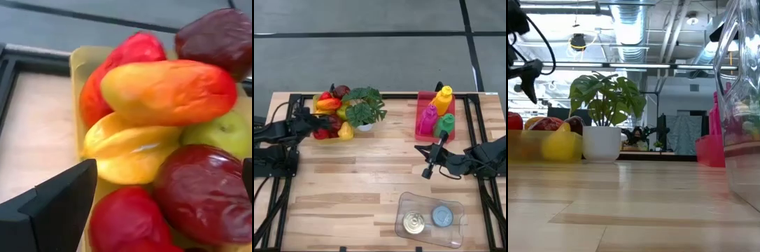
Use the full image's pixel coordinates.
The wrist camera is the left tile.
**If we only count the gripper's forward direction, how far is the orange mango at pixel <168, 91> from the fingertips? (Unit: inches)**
Around 3.1 inches.

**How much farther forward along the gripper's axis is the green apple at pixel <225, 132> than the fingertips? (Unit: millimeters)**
Around 112 millimeters.

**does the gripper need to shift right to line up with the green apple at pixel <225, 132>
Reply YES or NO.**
YES.

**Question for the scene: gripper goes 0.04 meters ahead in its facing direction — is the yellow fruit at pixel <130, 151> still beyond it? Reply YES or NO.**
YES.

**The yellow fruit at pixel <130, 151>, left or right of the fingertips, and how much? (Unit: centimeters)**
Left 2.9 centimeters.

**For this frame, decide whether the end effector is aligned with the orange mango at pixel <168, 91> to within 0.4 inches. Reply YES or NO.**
NO.

